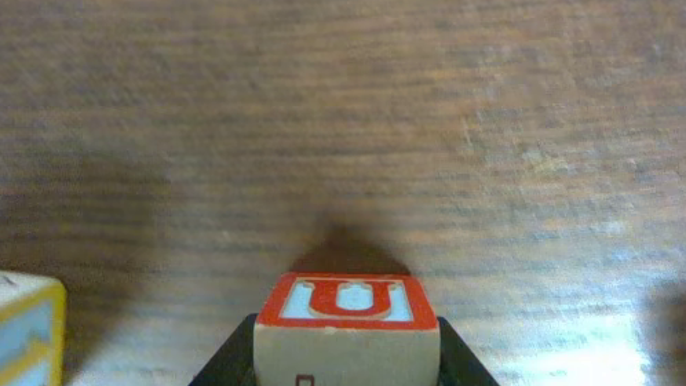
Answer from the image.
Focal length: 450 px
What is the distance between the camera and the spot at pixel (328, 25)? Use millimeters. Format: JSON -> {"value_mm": 97}
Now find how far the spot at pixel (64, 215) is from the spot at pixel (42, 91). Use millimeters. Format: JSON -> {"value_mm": 29}
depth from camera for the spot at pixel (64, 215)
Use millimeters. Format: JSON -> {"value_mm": 105}
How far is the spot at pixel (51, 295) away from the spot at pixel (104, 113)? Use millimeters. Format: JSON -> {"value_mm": 43}
